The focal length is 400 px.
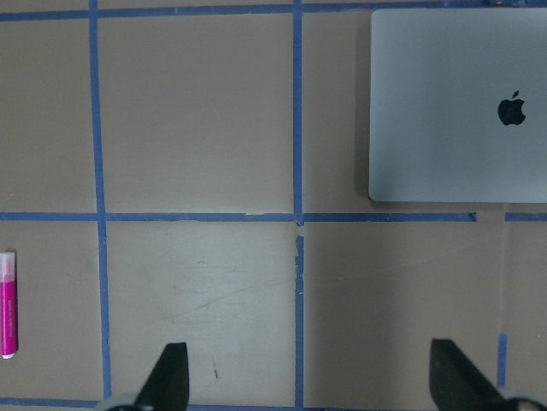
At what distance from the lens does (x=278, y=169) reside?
18.41 inches

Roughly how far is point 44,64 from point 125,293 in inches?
11.50

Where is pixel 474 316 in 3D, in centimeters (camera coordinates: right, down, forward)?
(23.4, 13.2, 46.8)

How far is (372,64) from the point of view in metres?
0.447

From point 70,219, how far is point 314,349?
339 mm

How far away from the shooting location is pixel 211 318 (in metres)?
0.486

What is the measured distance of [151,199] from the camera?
1.570ft

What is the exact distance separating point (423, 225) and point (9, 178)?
50.5cm

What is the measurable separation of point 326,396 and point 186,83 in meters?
0.413

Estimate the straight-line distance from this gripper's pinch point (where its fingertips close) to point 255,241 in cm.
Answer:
31.8

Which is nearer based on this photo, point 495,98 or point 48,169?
point 495,98

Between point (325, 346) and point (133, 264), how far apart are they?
0.836ft

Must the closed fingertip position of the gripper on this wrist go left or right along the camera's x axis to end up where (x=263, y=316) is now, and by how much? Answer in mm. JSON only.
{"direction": "left", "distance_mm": 28}

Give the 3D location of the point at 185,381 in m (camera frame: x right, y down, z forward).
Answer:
(-0.033, 0.063, 0.141)

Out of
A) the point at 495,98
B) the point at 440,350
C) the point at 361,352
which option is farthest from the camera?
the point at 361,352

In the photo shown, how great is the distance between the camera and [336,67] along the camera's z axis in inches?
17.90

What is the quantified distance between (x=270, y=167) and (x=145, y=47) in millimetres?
203

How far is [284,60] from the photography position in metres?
0.457

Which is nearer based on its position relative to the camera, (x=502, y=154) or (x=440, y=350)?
(x=440, y=350)

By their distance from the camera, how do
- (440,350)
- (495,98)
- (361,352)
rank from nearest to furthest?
1. (440,350)
2. (495,98)
3. (361,352)

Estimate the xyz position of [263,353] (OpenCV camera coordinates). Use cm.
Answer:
(-1.7, 18.2, 48.6)

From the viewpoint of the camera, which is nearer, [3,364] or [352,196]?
[352,196]

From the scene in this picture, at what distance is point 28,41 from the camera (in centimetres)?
47.1

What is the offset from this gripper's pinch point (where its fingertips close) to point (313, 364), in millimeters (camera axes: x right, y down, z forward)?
(32, 136, 323)

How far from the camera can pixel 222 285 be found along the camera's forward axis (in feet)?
1.582

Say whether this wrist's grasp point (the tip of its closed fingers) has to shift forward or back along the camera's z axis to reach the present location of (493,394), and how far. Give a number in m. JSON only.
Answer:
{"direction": "back", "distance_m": 0.050}

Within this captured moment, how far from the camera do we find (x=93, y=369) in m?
0.500
